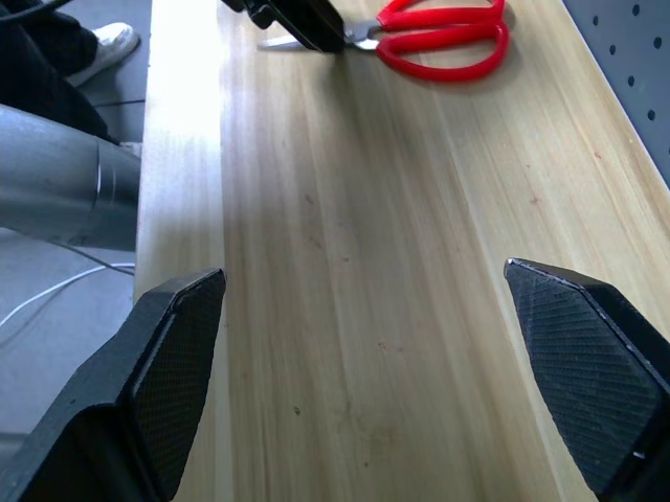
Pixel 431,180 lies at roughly 22.7 cm from the camera.
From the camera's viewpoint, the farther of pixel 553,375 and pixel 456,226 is pixel 456,226.
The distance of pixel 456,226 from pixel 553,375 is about 13.8 cm.
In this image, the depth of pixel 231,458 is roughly 18.4 cm.
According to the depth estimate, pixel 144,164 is 25.7 cm from the camera.
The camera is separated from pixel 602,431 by 6.8 cm.
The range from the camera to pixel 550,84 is 24.2 cm.
